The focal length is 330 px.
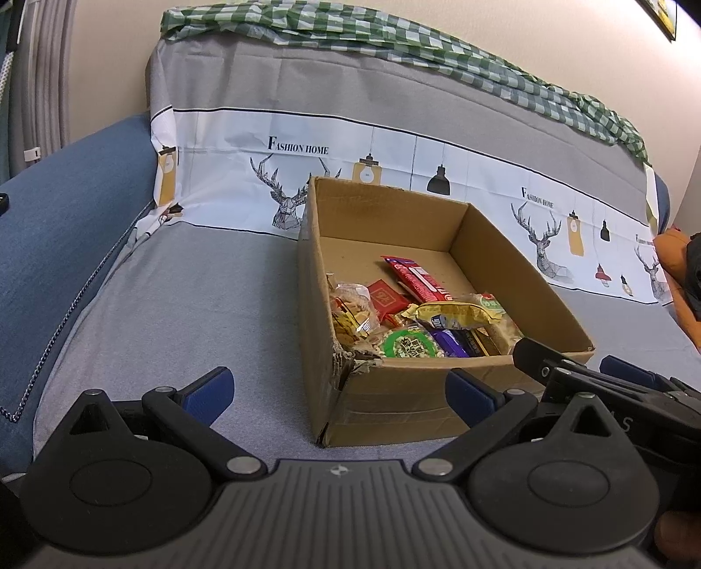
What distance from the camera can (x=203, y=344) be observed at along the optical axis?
0.344 m

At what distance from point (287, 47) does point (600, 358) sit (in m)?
0.884

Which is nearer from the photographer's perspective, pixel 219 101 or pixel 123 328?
pixel 123 328

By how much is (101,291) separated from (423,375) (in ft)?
1.349

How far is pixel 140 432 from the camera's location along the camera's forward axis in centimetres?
8.2

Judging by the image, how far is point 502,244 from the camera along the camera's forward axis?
442mm

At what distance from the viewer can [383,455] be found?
28.2 cm

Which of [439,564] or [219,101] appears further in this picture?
[219,101]

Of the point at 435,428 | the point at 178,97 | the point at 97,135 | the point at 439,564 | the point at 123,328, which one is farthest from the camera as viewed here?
the point at 178,97

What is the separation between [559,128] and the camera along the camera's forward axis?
68.4cm

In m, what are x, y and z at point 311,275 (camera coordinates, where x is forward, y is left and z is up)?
(0.315, 0.029, 0.017)

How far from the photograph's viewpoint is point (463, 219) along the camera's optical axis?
1.756 ft

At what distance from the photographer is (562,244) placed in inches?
28.65

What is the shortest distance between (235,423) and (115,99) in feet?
3.066

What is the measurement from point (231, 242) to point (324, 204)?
0.166 m

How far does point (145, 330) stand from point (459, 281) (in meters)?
0.466

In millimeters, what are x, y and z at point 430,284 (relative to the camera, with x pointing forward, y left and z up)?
(446, -125, 12)

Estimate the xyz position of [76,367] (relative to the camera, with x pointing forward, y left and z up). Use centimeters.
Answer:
(25.8, 28.4, -8.0)

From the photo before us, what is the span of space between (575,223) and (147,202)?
1.052 m

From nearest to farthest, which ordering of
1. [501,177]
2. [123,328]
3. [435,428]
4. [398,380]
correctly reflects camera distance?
[398,380] → [435,428] → [123,328] → [501,177]

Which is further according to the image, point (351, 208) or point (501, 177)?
point (501, 177)

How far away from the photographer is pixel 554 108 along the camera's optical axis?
2.160 feet

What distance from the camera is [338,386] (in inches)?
8.75
